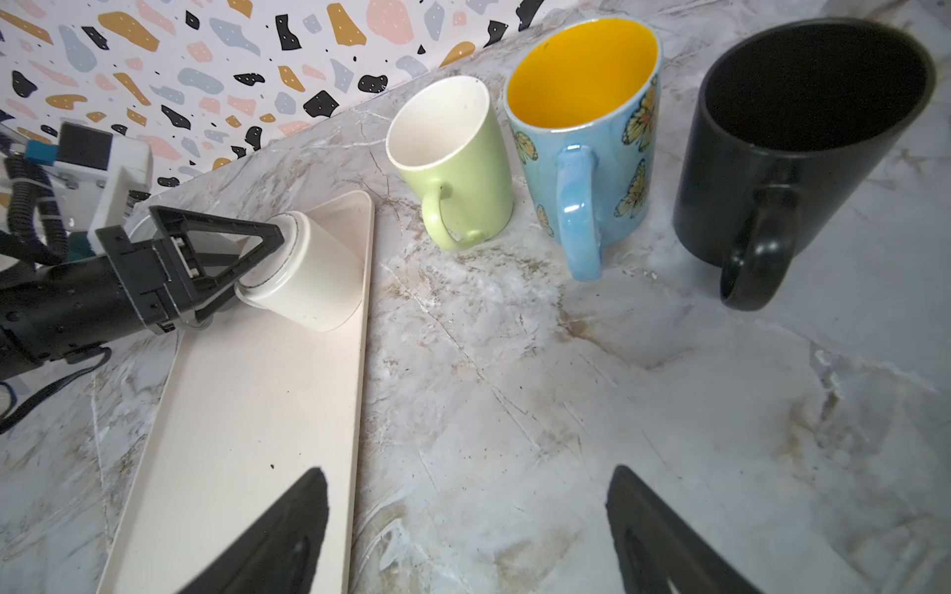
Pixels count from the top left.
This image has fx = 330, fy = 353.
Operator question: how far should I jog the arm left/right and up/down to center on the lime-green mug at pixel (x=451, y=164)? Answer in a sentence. Pointing the fingers straight at the lime-green mug at pixel (x=451, y=164) calls for a shift of 1.3 cm to the left and 6.2 cm up.
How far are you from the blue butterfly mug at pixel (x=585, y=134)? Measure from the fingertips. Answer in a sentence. Right now, the blue butterfly mug at pixel (x=585, y=134) is 15.6 cm from the gripper tips.
